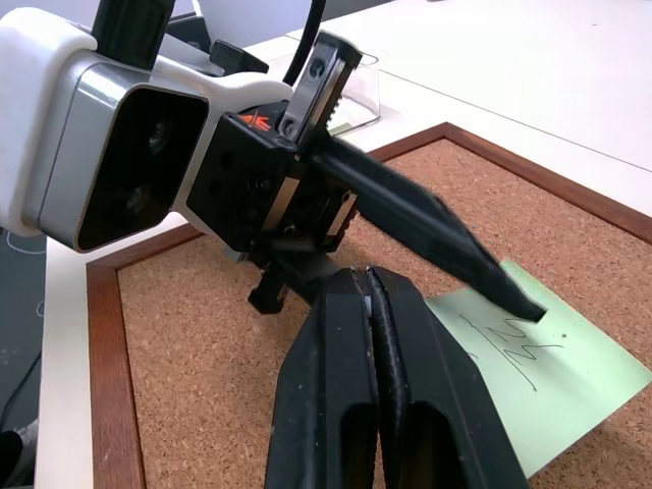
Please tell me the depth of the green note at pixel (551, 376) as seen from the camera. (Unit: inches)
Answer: 5.0 in
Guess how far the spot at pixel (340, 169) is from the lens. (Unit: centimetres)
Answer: 12.5 cm
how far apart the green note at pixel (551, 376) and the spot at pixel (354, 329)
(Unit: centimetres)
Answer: 9.3 cm
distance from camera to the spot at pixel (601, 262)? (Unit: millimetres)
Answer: 195 mm
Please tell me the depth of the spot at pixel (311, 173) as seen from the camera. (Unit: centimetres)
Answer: 13.6 cm
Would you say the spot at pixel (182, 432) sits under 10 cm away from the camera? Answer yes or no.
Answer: No
